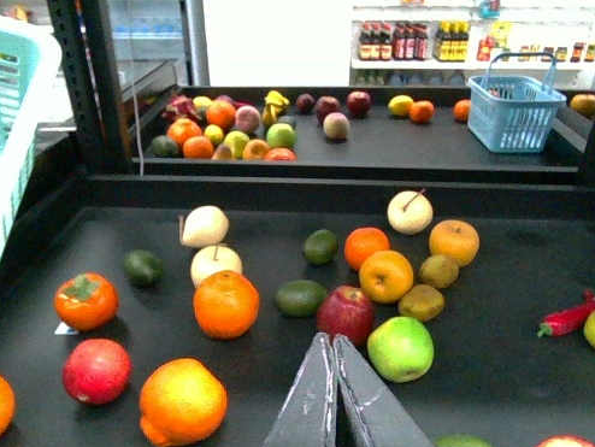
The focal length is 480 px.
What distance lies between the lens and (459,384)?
0.63 meters

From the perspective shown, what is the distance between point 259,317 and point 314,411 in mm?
682

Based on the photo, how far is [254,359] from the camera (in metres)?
0.66

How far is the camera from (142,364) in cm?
65.4

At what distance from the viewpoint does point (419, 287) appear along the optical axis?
74.9 centimetres

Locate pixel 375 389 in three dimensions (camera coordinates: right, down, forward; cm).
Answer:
(1.3, 2.8, 7.9)

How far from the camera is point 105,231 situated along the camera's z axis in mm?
967

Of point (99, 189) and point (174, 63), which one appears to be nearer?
point (99, 189)

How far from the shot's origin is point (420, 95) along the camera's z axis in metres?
1.86

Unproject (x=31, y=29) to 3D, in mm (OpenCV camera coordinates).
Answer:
(-257, -187, 463)

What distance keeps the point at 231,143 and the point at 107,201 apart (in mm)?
394

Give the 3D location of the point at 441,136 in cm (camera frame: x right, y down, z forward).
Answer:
(46.2, -27.8, 156.3)

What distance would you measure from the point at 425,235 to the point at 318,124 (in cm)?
80.0

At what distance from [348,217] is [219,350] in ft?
1.51

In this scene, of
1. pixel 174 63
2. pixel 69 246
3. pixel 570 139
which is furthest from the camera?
pixel 174 63

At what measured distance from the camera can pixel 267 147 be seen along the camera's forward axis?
1282 millimetres

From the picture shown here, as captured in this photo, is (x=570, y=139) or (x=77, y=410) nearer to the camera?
(x=77, y=410)

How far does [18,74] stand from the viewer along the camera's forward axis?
48.5 centimetres

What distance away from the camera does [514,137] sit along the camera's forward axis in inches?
55.97

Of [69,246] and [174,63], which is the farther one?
[174,63]

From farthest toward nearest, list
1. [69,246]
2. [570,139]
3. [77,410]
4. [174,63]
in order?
[174,63], [570,139], [69,246], [77,410]

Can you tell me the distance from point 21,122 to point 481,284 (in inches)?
28.25

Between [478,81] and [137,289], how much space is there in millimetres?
1303
